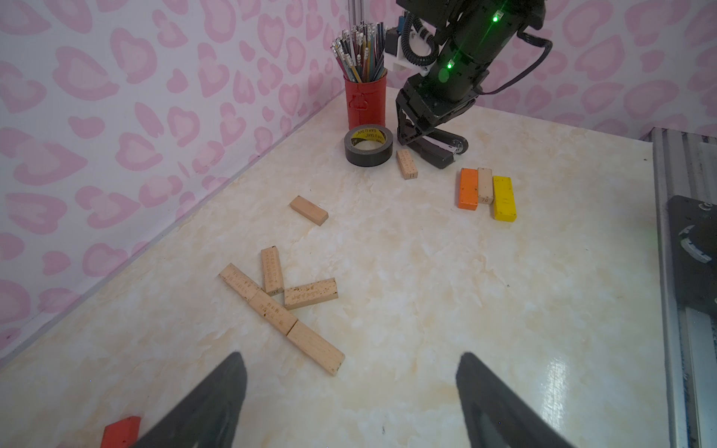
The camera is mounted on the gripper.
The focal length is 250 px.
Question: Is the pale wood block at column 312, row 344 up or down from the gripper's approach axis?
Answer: It's down.

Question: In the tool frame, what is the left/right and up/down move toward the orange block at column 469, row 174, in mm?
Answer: The gripper should go 218 millimeters right and 48 millimeters down.

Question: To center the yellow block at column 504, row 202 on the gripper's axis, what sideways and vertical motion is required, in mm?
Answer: Go 255 millimeters right and 73 millimeters down.

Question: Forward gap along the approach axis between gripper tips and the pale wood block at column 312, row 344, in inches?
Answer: The pale wood block at column 312, row 344: 6 inches.

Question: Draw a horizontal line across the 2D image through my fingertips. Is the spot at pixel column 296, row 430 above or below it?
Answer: In the 2D image, the spot at pixel column 296, row 430 is below the fingertips.

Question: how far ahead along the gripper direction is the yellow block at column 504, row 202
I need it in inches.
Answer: Something like 13 inches.

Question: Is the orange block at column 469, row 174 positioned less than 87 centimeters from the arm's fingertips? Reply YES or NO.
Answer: YES.

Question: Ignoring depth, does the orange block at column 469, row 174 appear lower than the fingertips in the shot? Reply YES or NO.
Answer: NO.

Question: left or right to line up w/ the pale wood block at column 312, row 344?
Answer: Confirmed: left.

